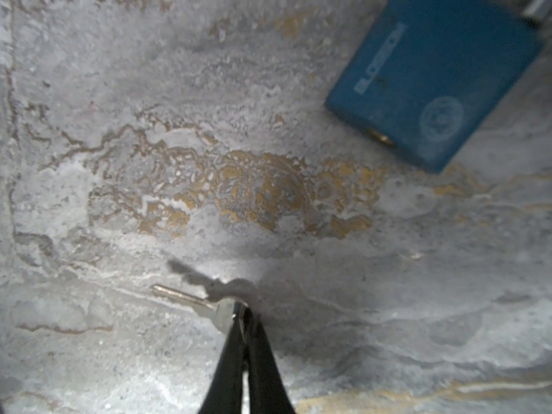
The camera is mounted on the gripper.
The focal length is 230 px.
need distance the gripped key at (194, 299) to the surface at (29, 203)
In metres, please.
0.093 metres
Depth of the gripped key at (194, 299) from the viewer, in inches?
3.9 inches
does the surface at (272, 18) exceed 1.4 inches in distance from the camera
yes
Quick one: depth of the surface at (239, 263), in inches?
3.7 inches
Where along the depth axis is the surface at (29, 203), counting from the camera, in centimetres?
9.9 centimetres
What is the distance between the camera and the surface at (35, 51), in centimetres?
8.4 centimetres
